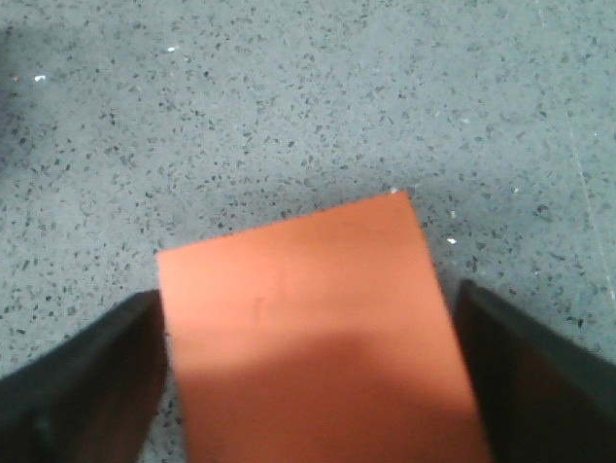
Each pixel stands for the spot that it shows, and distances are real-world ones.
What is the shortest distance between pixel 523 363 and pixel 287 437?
0.146 ft

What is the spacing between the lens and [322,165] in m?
0.18

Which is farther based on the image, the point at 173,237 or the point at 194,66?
the point at 194,66

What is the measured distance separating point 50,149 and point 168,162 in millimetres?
44

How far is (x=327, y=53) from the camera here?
0.19 m

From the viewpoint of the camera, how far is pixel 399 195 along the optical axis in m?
0.11

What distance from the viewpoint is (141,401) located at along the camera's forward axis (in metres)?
0.07

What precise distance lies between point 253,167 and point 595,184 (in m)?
0.13

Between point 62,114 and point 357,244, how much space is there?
0.447ft

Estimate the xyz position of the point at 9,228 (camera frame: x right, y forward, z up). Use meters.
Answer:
(-0.103, 0.167, 0.001)

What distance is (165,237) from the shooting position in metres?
0.17

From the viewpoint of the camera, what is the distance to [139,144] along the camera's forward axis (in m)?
0.18

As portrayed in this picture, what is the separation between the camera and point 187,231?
0.551 feet

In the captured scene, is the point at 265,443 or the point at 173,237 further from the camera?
the point at 173,237

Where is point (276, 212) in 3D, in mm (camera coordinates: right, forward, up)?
(-11, 171, 7)

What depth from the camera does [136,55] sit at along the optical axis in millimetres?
189

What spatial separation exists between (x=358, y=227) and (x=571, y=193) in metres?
0.11

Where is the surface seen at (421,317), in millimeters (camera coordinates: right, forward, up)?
(23, 99, -18)

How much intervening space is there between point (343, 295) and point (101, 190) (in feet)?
0.37

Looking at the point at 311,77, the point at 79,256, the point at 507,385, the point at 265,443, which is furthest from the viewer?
the point at 311,77

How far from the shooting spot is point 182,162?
176 millimetres

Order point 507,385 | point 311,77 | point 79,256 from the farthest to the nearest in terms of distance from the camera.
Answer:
1. point 311,77
2. point 79,256
3. point 507,385
